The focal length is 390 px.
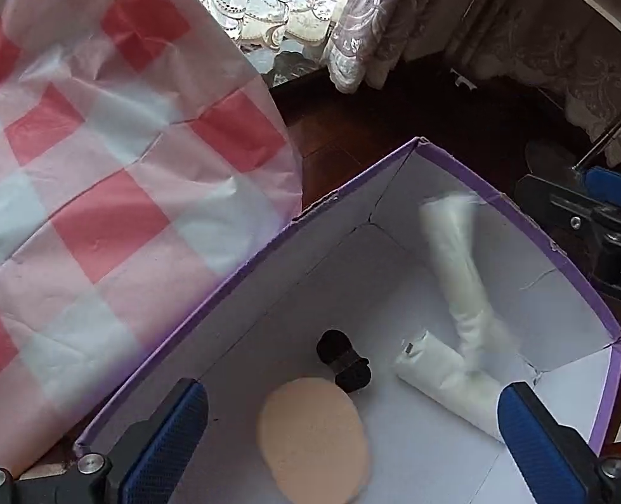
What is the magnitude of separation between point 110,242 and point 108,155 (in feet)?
0.205

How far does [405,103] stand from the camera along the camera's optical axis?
4.282 ft

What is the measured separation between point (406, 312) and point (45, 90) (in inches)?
13.89

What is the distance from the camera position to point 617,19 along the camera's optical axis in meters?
0.642

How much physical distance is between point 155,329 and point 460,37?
161.1 centimetres

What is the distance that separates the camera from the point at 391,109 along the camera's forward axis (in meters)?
1.263

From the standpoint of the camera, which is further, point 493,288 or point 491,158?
point 491,158

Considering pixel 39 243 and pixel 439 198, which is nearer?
pixel 39 243

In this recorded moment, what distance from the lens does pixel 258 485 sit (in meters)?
0.242

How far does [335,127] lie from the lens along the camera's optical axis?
1160 mm

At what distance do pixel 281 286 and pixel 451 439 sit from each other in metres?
0.190

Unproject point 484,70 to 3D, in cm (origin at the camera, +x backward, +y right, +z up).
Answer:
(-138.4, 69.8, 76.7)

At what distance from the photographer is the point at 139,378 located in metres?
0.165

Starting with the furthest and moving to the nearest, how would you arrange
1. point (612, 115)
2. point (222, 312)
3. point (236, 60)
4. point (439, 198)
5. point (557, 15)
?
point (612, 115)
point (557, 15)
point (439, 198)
point (236, 60)
point (222, 312)

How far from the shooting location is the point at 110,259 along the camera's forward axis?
19.3 cm

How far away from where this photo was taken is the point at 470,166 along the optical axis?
122.2 cm

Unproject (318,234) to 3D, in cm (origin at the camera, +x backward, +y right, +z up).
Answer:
(-26.3, 0.5, 1.2)

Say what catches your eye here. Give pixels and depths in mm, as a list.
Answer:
- red-checked plastic cloth [60, 191]: 203 mm
- white wipe packet [460, 261]: 295 mm
- round pink sponge [314, 445]: 263 mm
